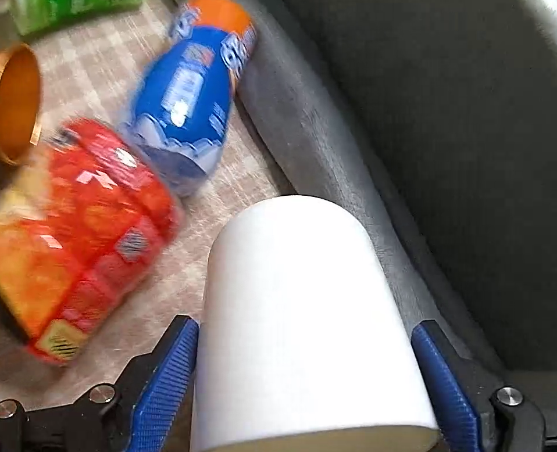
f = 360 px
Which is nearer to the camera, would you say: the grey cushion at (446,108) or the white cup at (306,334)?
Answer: The white cup
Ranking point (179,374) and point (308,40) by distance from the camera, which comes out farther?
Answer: Point (308,40)
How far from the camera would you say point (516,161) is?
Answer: Roughly 18.2 cm
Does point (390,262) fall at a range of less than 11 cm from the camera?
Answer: No
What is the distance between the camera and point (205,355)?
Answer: Roughly 9.8 cm
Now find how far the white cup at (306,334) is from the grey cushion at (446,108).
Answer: Roughly 18.7 cm
